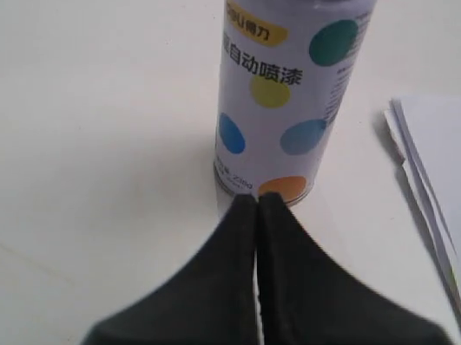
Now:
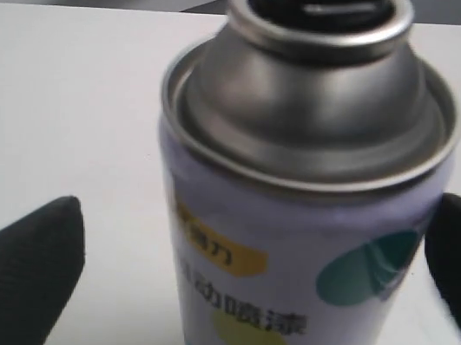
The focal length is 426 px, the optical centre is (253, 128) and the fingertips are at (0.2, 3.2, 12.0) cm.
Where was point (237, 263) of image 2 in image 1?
[271, 38]
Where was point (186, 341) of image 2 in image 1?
[221, 117]
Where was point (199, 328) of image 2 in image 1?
[239, 98]
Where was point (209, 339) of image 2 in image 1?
[245, 103]
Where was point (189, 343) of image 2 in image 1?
[224, 115]
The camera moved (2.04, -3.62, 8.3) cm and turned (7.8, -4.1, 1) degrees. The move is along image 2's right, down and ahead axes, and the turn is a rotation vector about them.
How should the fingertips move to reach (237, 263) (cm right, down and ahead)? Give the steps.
Match in image 1: (271, 38)
Lens distortion: small
Without the rotation = (271, 38) rotated by (-7.8, 4.1, -1) degrees = (300, 96)
Parallax in y = 96 − 263 = -167 px
Pixels from centre = 96 − 128 = -32 px
Depth = (focal length × move down − pixels from centre × move ahead) / parallax = (426 × (-3.62) − (-32) × 8.3) / (-167) = (-1542.12 − (-265.6)) / (-167) = -1276.52 / (-167) = 7.6 cm
Right of the camera = (x − centre x) × depth / focal length = (237 − 253) × 7.6 / 426 = -0.3 cm
Down from the camera = (y − centre y) × depth / focal length = (263 − 128) × 7.6 / 426 = 2.4 cm
Offset = (right, down, depth) − fingertips = (-0.3, 2.4, 7.6) − (0.2, 3.2, 12.0) = (-0.5, -0.8, -4.4) cm
Would closing now pinch that exact spot? no
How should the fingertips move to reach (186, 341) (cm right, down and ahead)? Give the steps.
Match in image 1: (221, 117)
Lens distortion: small
Without the rotation = (221, 117) rotated by (-7.8, 4.1, -1) degrees = (252, 175)
Parallax in y = 175 − 341 = -166 px
Pixels from centre = 175 − 128 = 47 px
Depth = (focal length × move down − pixels from centre × move ahead) / parallax = (426 × (-3.62) − 47 × 8.3) / (-166) = (-1542.12 − 390.1) / (-166) = -1932.22 / (-166) = 11.6 cm
Right of the camera = (x − centre x) × depth / focal length = (186 − 253) × 11.6 / 426 = -1.8 cm
Down from the camera = (y − centre y) × depth / focal length = (341 − 128) × 11.6 / 426 = 5.8 cm
Offset = (right, down, depth) − fingertips = (-1.8, 5.8, 11.6) − (0.2, 3.2, 12.0) = (-2.0, 2.6, -0.4) cm
Would closing now pinch that exact spot? no
